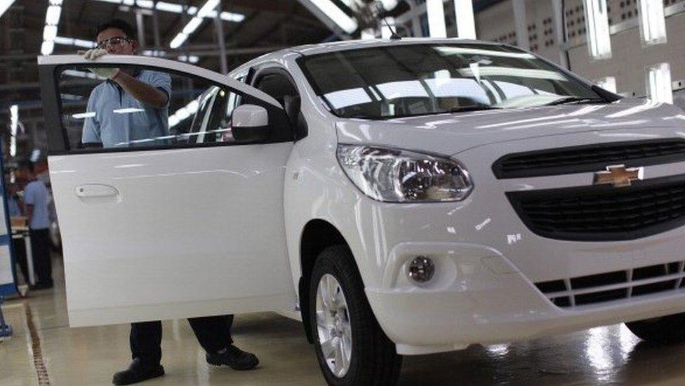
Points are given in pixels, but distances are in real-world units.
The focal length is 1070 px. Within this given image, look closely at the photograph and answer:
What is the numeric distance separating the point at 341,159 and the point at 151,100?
1323mm

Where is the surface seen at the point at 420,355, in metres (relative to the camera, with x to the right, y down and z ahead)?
(0.38, 0.79, 5.21)

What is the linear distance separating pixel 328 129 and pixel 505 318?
1.05 metres

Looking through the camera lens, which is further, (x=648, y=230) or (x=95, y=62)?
(x=95, y=62)

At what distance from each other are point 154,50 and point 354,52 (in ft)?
49.6

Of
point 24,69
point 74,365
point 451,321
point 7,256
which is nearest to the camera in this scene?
point 451,321

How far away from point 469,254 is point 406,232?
0.22 m

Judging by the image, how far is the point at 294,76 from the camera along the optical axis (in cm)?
468

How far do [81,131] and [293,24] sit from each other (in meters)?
14.4

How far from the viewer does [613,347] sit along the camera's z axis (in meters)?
4.92

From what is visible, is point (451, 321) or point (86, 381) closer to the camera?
point (451, 321)

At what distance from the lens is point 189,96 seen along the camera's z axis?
5.92 meters

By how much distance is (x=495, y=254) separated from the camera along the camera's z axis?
11.8 feet

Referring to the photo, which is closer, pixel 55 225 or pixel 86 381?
pixel 86 381

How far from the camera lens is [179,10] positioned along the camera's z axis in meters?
19.9

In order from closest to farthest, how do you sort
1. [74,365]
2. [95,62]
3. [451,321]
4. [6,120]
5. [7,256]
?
[451,321]
[95,62]
[74,365]
[7,256]
[6,120]

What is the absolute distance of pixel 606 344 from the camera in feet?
16.5

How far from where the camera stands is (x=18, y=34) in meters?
19.4

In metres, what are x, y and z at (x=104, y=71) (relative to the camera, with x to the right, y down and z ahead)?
(-1.04, -0.53, 4.68)

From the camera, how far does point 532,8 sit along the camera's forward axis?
11.5 metres

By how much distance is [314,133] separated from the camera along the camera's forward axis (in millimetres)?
4277

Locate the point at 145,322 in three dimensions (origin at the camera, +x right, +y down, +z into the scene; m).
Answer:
(-0.92, 0.60, 5.00)

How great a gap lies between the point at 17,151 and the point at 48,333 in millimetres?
18543
